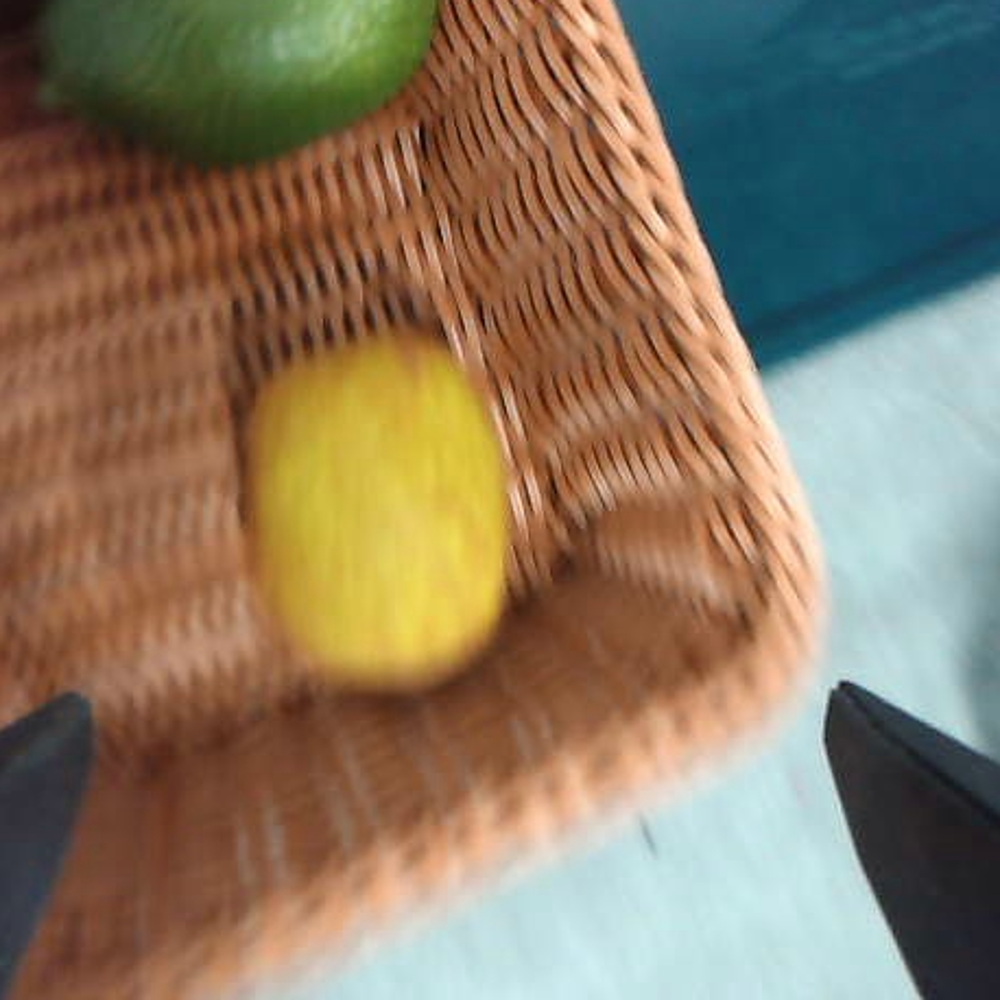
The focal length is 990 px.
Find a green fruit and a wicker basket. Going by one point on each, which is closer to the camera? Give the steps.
Green fruit: pixel (217, 55), depth ≈ 19.1 cm
Wicker basket: pixel (22, 317), depth ≈ 22.7 cm
Depths: 19.1 < 22.7
Closer to the camera: green fruit
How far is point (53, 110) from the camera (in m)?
0.230
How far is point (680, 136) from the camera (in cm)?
26.3
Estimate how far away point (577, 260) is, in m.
0.212
